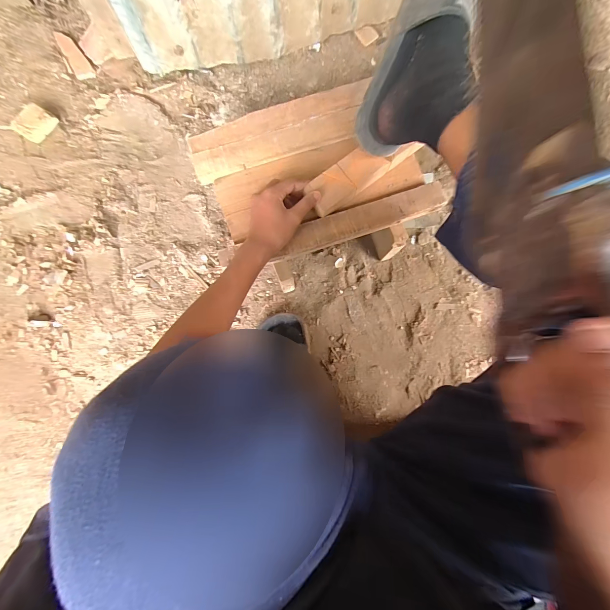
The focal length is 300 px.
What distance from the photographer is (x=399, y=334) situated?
57.3 centimetres

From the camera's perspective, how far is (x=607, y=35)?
61.2cm

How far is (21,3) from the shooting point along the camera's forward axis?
57.8 centimetres

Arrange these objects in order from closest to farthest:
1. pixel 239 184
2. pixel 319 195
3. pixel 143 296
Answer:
pixel 319 195, pixel 239 184, pixel 143 296

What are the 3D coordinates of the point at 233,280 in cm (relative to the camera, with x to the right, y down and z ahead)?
(-8.7, -2.9, 36.2)

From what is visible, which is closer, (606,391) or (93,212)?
(606,391)

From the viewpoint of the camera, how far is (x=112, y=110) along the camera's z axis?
602 millimetres

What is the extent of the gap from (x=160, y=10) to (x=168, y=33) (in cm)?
3.6

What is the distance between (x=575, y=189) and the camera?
125 millimetres

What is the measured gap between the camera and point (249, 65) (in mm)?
610

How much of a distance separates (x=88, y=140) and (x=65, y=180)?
9.4 cm

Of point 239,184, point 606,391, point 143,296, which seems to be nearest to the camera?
point 606,391

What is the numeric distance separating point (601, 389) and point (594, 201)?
0.076 meters

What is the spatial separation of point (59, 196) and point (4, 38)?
338 millimetres

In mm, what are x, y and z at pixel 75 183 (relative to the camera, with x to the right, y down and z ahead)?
(-454, -240, 590)

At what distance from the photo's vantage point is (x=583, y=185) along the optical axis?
0.124m

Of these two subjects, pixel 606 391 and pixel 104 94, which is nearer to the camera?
pixel 606 391

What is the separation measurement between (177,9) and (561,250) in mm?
671

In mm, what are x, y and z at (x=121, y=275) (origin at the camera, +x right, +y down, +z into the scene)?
(-353, -56, 573)

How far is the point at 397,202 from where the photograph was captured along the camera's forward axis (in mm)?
465

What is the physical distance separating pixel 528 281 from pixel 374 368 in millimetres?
435

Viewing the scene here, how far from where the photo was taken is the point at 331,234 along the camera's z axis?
45.9cm

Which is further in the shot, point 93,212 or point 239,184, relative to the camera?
point 93,212
